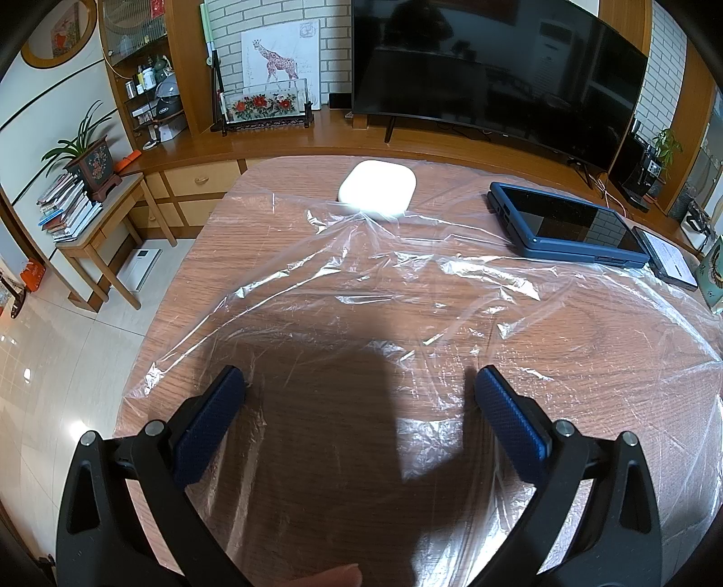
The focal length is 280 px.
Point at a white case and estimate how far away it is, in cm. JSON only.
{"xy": [377, 189], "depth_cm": 16.4}
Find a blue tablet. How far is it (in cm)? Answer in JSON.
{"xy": [565, 226], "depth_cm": 15.0}
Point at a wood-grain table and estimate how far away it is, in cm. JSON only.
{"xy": [289, 217], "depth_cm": 16.8}
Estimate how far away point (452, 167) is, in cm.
21.1
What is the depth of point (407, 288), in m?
0.138
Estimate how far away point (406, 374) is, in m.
0.114
